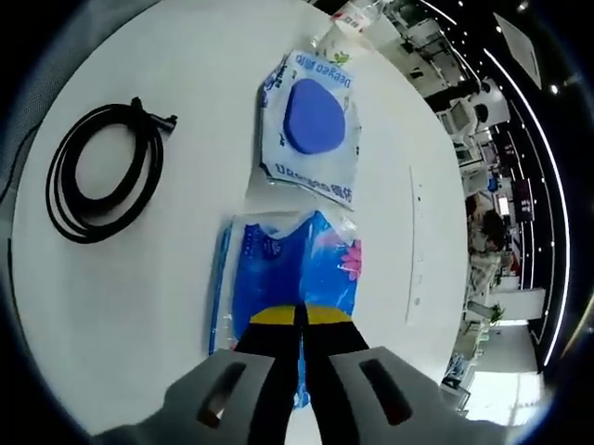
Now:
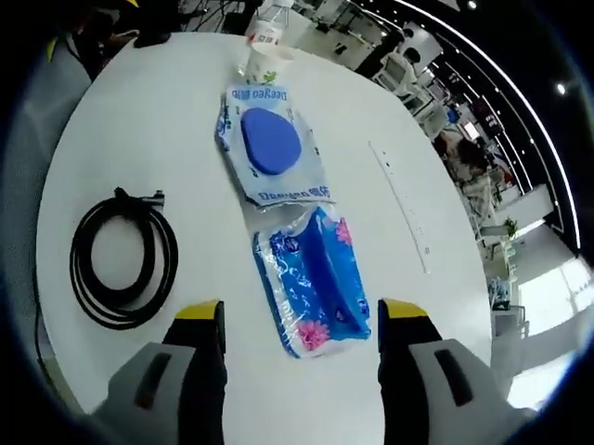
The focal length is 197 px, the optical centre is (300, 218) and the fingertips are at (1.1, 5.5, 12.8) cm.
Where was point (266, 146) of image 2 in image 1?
[307, 121]
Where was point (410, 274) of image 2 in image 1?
[392, 319]
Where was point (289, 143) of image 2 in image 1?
[332, 129]
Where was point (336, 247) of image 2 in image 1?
[330, 270]
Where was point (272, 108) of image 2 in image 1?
[330, 88]
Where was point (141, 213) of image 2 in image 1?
[143, 131]
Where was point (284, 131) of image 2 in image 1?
[332, 115]
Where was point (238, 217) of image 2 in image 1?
[243, 179]
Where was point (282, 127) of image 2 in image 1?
[332, 111]
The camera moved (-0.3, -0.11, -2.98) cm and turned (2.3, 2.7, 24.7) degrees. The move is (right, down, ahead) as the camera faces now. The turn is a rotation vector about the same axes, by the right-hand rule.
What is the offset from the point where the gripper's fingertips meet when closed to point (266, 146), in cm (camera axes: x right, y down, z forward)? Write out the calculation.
In image 1: (307, 121)
Lens distortion: small
With the camera's turn undone = (307, 121) rotated by (-2.3, -2.7, -24.7) degrees = (259, 138)
Parallax in y = 138 - 146 = -8 px, too small to triangulate
Depth by eye: about 22.5 cm
Right of the camera: about -4.1 cm
Down from the camera: about -8.8 cm
From the fingertips = (right, down, depth) - fingertips = (-4.1, -8.8, 22.5) - (1.1, 5.5, 12.8) = (-5.2, -14.3, 9.7) cm
Between the fingers? no
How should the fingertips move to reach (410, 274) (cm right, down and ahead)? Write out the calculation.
In image 1: (392, 319)
Lens distortion: too large to triangulate
Depth by eye: about 28.0 cm
Right of the camera: about 18.2 cm
Down from the camera: about 9.4 cm
From the fingertips = (right, down, depth) - fingertips = (18.2, 9.4, 28.0) - (1.1, 5.5, 12.8) = (17.1, 3.9, 15.2) cm
Between the fingers? no
